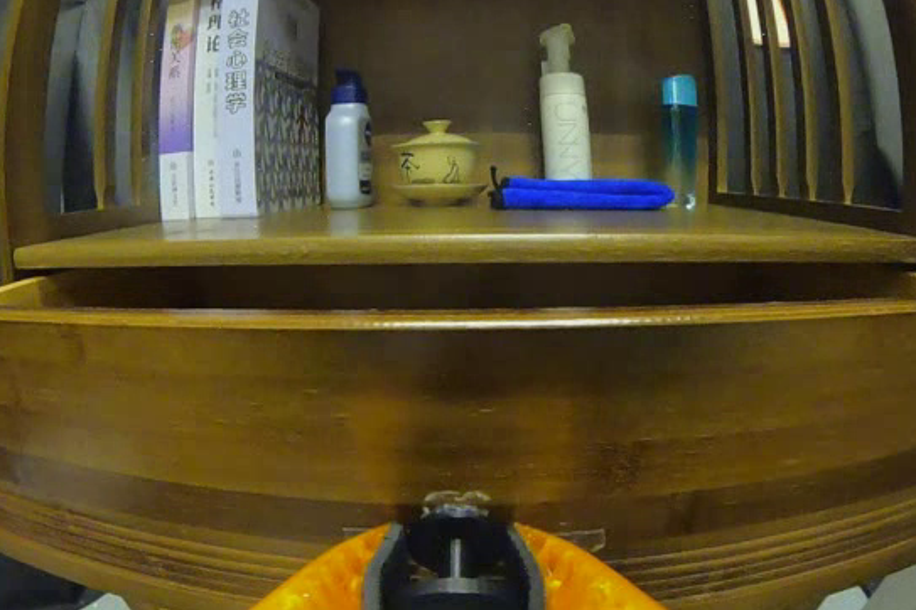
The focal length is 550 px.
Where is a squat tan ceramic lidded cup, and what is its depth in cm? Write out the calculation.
Pixel: (439, 162)
Edges: (395, 162), (478, 162)
Size in the image = 478 - 395 = 83 px
True size ~ 7.1 cm
Depth = focal length * true size / size in the image = 550 * 7.1 / 83 = 47.0 cm
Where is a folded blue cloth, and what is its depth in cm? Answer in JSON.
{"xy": [582, 194], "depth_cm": 40.6}
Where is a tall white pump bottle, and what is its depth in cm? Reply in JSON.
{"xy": [562, 108], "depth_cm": 46.2}
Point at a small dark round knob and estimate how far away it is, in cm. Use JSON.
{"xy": [452, 597], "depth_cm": 10.6}
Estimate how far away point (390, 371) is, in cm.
13.5
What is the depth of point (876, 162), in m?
0.281
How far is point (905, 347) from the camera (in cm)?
13.0
